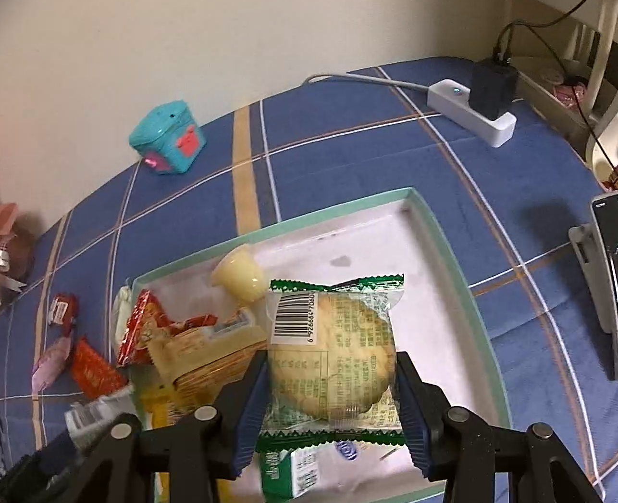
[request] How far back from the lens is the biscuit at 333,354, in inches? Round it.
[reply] 4 in
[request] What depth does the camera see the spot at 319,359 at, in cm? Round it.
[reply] 11 cm
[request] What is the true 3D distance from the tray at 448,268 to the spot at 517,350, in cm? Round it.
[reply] 9 cm
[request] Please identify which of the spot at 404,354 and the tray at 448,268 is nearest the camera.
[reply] the spot at 404,354
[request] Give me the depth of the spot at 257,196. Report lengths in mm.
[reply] 322 mm
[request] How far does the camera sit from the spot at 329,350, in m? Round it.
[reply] 0.11 m
